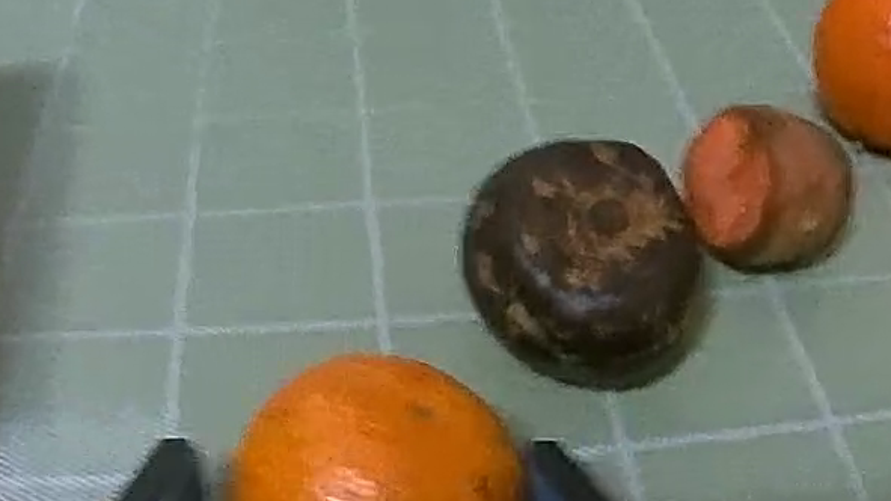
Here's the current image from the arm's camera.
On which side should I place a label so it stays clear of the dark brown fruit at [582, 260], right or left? Left
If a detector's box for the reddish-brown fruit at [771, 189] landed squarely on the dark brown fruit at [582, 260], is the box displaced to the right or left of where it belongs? Left
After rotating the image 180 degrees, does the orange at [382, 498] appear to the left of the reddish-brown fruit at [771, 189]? No
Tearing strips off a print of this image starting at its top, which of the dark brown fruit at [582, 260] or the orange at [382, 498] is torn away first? The dark brown fruit
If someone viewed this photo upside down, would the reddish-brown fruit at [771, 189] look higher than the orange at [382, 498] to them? No
